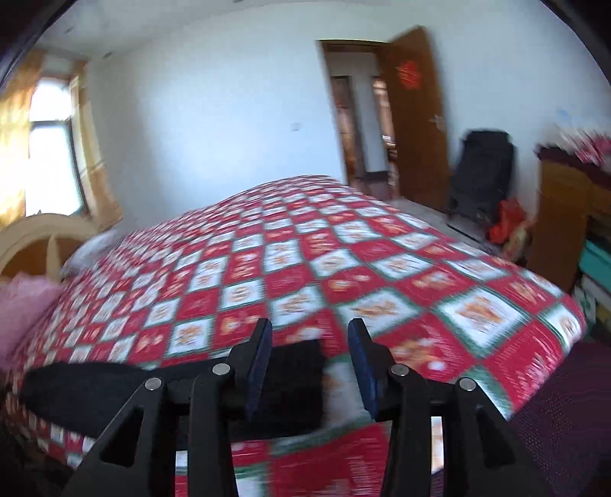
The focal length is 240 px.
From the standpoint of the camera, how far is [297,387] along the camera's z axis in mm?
205

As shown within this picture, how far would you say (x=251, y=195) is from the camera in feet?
4.38

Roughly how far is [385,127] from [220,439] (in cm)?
480.9

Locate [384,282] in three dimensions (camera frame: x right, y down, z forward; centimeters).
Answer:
(11.6, 2.9, 34.2)

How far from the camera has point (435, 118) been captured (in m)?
1.69

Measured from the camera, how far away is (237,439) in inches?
6.46

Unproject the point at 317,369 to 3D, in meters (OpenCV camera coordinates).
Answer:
(0.009, 0.109, 0.222)

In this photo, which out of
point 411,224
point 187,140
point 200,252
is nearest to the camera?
point 411,224

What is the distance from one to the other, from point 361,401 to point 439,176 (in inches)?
96.79

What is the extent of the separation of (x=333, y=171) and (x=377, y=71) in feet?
9.31

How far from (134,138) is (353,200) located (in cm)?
246.6

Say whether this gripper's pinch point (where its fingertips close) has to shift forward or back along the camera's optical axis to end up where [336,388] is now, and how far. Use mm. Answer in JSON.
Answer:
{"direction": "forward", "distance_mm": 63}

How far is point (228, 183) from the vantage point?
2.25 metres

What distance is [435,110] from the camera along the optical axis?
5.357 feet

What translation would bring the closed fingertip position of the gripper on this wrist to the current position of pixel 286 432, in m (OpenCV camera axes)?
(-0.019, 0.107, 0.032)

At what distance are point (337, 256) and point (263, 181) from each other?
2.09m

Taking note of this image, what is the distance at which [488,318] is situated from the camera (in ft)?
0.61

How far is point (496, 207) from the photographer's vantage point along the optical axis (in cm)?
131.2

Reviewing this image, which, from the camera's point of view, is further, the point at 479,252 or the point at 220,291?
the point at 220,291

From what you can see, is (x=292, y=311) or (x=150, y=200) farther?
(x=150, y=200)

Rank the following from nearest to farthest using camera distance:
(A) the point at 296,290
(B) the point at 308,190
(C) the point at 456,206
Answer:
(A) the point at 296,290
(B) the point at 308,190
(C) the point at 456,206

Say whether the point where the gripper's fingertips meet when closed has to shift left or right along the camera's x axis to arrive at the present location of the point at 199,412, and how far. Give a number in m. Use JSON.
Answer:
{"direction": "left", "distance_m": 0.035}

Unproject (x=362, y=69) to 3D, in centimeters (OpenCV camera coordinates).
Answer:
(99.2, -350.3, 309.0)

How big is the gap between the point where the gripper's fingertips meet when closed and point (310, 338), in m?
0.16

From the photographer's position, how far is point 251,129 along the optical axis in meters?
2.05

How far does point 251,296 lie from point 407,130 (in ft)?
8.64
